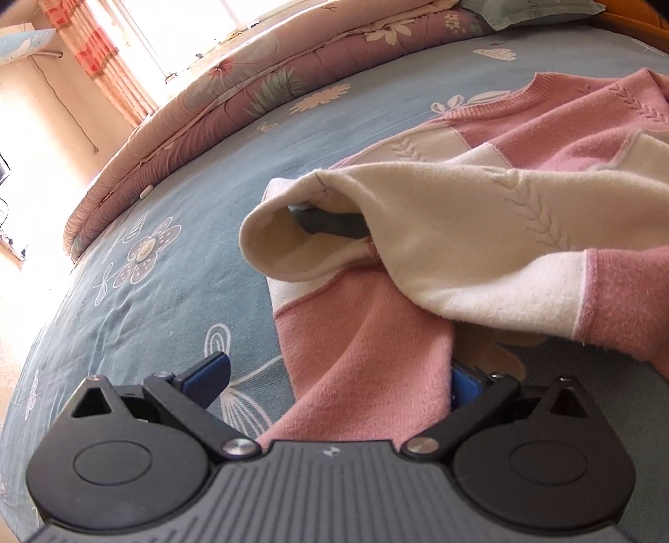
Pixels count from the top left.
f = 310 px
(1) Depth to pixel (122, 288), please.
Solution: 43.0 centimeters
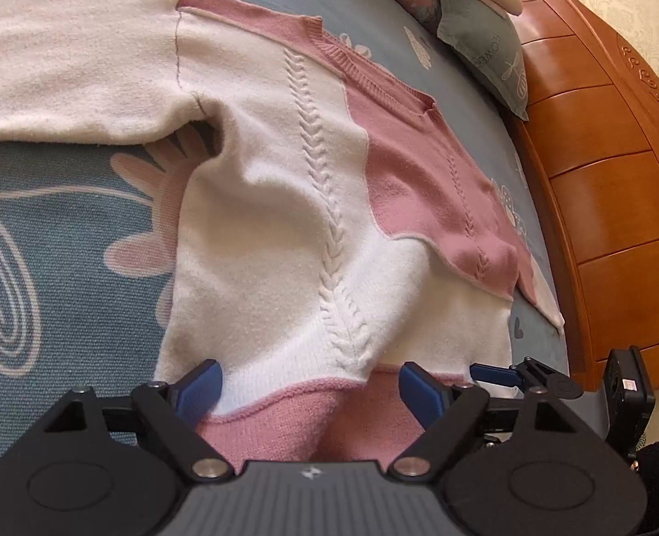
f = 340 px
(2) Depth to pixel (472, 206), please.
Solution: 41.6 centimeters
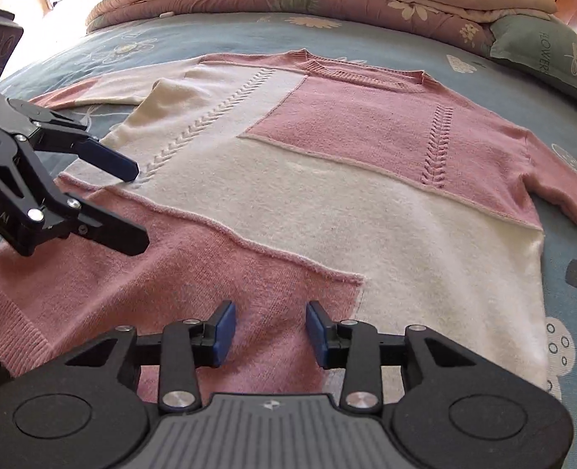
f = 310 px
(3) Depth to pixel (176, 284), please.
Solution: 17.3 centimeters
